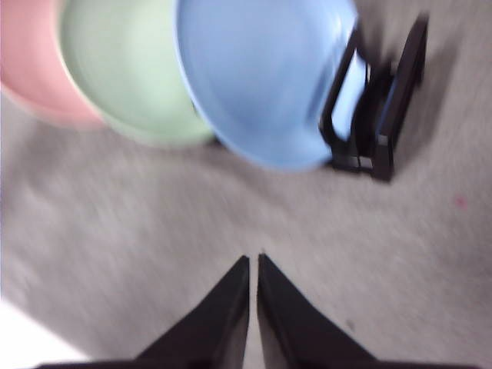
Input: Robot self-check: advance 42 cm in gripper direction; still short of the blue plate near (261,77)? Yes or no?
Output: no
Input: Is the blue plate near (261,77) left or right of the gripper, and by how much? Give it in centimetres. Number only. Count right as positive.
Output: 0.8
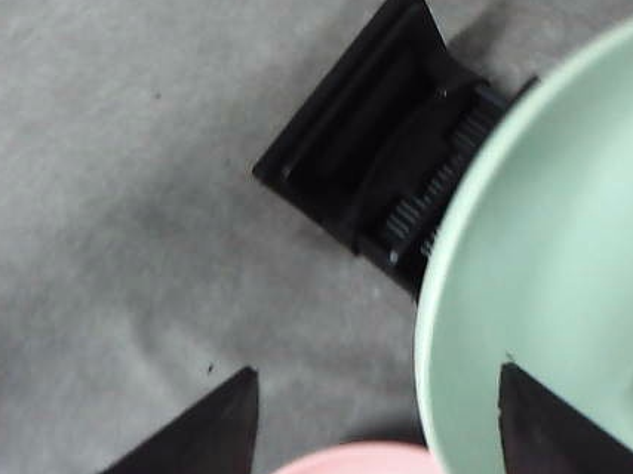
Input: Robot self-check: advance 6 cm in gripper direction; still short of the plate near (629,243)? Yes or no?
Output: yes
Input: Is the plate near (629,243) left or right of the gripper, and by how much? Give it in centimetres. Number only. Count right as positive.
Output: 9.7
